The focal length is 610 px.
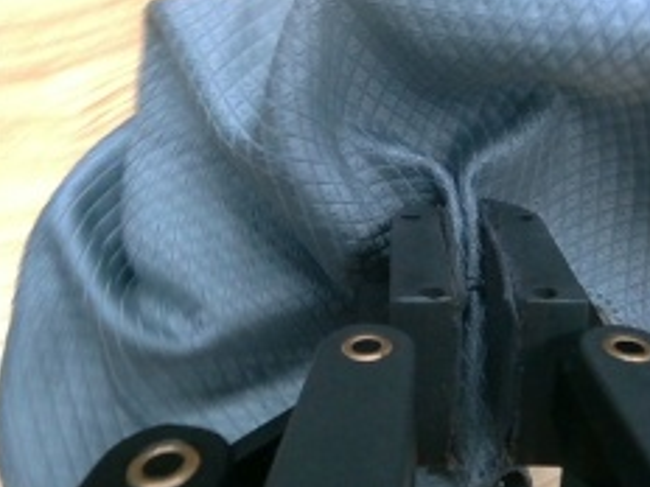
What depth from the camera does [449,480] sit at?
0.083 meters

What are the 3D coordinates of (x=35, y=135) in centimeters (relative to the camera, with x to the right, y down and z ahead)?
(-6.6, -2.5, 14.6)

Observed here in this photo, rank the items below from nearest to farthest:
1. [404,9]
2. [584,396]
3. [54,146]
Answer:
[584,396], [404,9], [54,146]

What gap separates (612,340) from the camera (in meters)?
0.066

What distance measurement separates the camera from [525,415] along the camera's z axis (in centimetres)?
7.5

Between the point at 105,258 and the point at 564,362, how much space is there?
6.9 cm

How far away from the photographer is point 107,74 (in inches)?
6.06

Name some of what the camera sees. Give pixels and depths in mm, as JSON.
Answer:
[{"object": "cloth", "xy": [536, 107], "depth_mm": 94}]

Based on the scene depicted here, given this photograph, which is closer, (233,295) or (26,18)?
(233,295)

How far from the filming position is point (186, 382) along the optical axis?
0.303 feet

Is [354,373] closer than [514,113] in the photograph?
Yes

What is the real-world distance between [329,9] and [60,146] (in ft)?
0.266

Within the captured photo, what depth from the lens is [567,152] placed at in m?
0.097

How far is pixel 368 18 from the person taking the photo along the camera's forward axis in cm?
9.1

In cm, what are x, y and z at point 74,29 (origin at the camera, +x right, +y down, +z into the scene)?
(-6.4, -5.5, 16.1)

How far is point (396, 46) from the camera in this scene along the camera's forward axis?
0.302 feet

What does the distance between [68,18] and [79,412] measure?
114mm

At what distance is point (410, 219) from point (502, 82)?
0.027 meters
